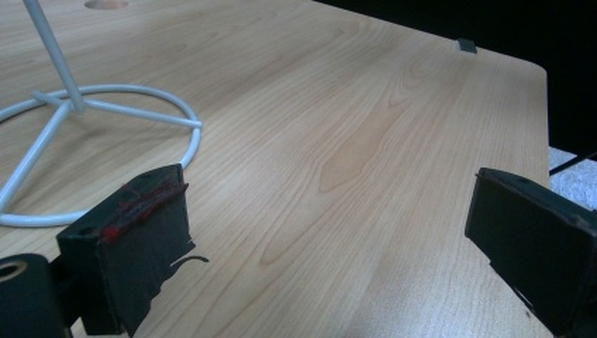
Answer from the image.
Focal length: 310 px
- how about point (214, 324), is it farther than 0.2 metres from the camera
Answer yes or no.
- no
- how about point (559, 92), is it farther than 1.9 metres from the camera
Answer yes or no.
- no
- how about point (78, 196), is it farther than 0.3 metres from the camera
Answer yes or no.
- no
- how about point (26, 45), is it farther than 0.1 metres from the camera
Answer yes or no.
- yes
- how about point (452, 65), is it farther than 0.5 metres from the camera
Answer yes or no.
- no
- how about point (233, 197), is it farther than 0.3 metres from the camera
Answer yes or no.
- no
